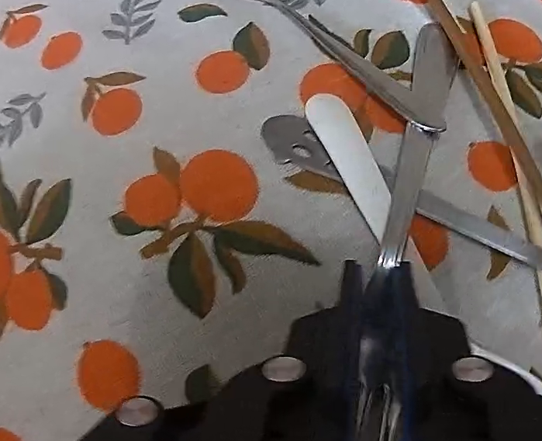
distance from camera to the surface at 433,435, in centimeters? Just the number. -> 6.7
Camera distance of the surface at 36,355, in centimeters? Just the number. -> 13.3
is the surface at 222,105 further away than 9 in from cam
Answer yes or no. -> No
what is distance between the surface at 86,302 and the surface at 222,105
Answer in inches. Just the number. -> 3.2
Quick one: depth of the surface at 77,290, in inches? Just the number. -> 5.5
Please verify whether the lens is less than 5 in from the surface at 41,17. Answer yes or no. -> No
